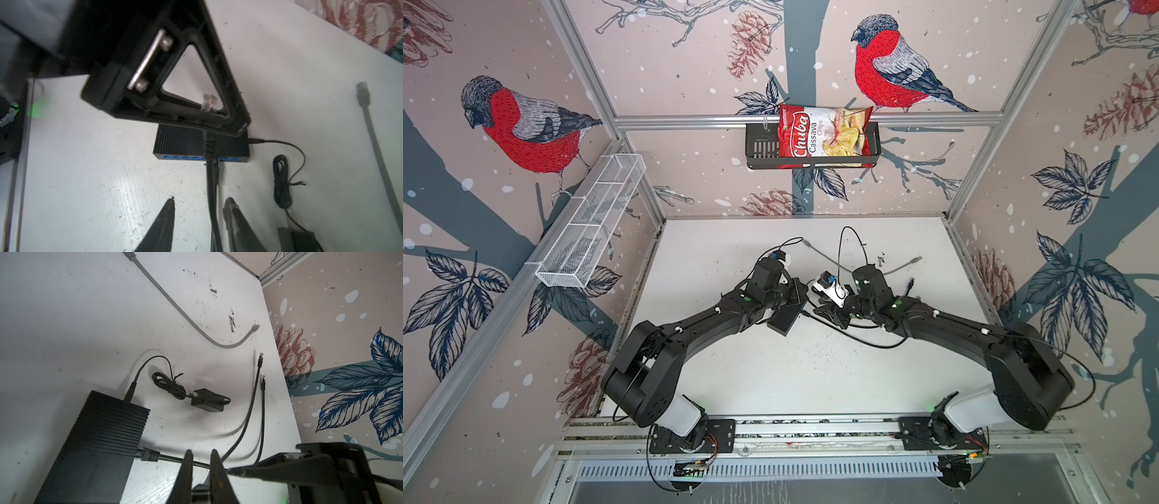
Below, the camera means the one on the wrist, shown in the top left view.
What depth does the camera see the spot at pixel 194,205 at? Don't use digits. Answer: Eight inches
In this picture, how far from the camera is the spot at pixel 278,16? Don't use digits. Answer: Fifteen inches
How far does the camera sit from the spot at pixel 360,95? Don't use digits. Answer: Ten inches
how far between the spot at pixel 278,16 and the spot at pixel 290,41
Don't use digits. Answer: Four inches
The spot at pixel 74,213 is how far from the spot at pixel 194,205? Don't use digits. Answer: Seven inches
What's the depth of the spot at pixel 74,213 in this frame? Don't use digits. Answer: Eight inches
Report the point-to-point distance between the spot at pixel 219,78 and the spot at pixel 276,162. Don't use digits. Answer: Seven inches
